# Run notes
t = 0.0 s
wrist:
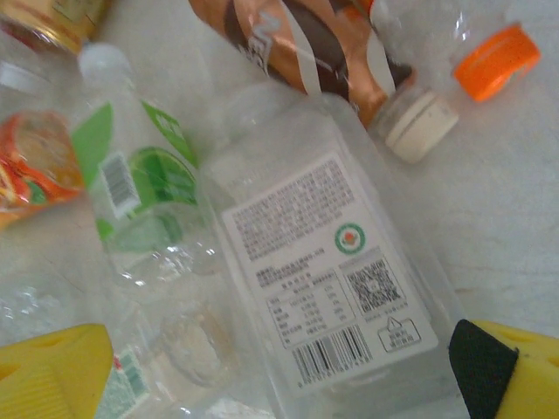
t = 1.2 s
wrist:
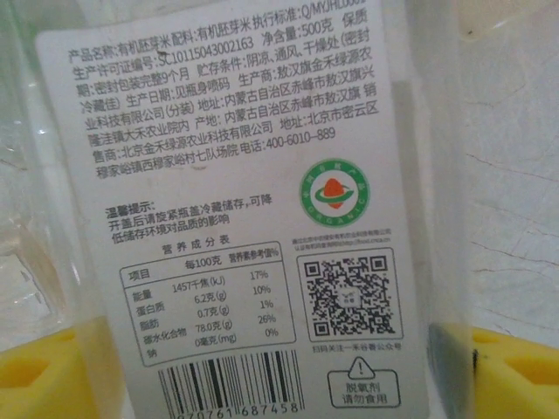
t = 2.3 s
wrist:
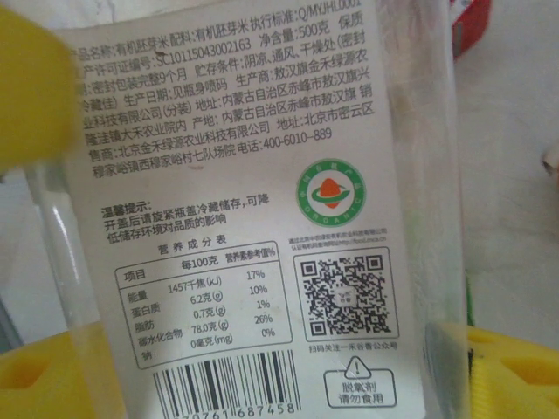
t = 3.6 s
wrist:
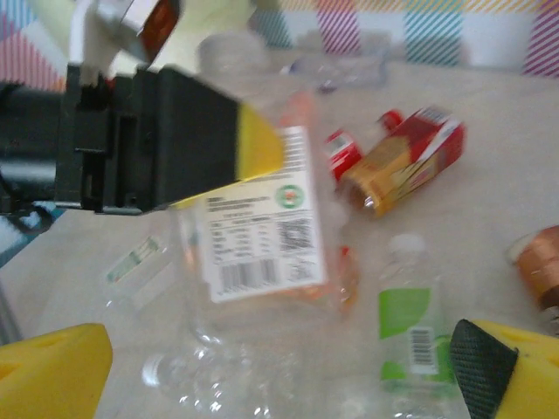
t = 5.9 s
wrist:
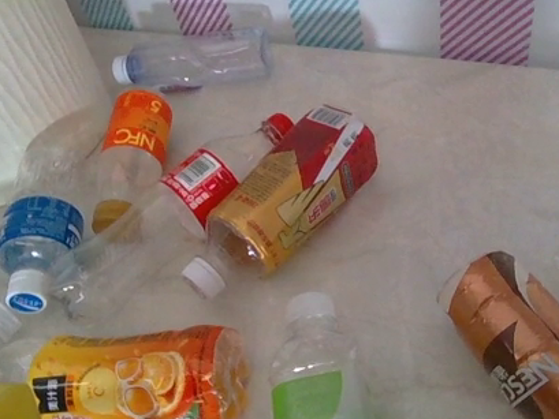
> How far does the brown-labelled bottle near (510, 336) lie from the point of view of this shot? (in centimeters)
28.4 cm.
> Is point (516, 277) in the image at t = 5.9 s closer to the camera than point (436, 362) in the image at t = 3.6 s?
No.
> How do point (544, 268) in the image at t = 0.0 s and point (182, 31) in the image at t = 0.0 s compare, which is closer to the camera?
Point (544, 268) in the image at t = 0.0 s.
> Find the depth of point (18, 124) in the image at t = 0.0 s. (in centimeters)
21.9 cm.
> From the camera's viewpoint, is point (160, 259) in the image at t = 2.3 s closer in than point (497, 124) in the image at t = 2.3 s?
Yes.
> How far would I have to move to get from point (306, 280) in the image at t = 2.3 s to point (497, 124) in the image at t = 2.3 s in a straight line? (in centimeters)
29.7 cm.
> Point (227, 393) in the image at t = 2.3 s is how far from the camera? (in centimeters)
6.3 cm.
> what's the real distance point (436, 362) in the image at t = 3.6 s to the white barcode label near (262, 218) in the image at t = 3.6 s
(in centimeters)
17.8 cm.
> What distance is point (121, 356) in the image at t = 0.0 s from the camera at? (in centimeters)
16.2 cm.
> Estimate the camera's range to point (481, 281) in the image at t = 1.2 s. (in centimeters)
11.6 cm.
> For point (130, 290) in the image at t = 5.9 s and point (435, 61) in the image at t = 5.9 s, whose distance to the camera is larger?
Point (435, 61) in the image at t = 5.9 s.
